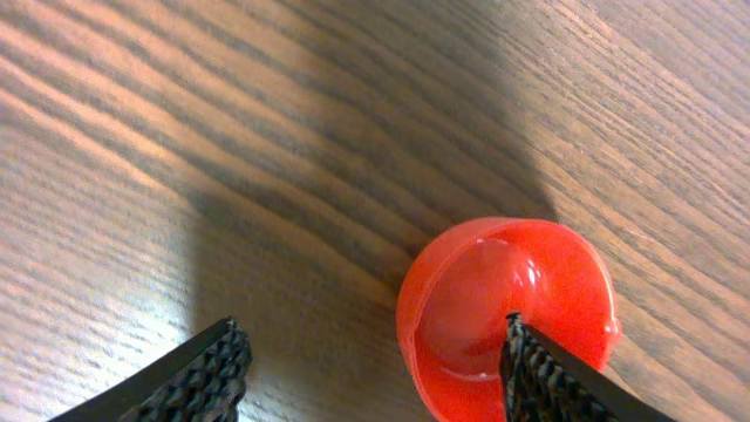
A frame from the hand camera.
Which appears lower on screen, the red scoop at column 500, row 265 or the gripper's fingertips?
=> The gripper's fingertips are lower in the 2D image.
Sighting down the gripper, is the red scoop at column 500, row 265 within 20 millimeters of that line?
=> No
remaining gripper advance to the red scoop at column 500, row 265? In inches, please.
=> Close to 1.5 inches.
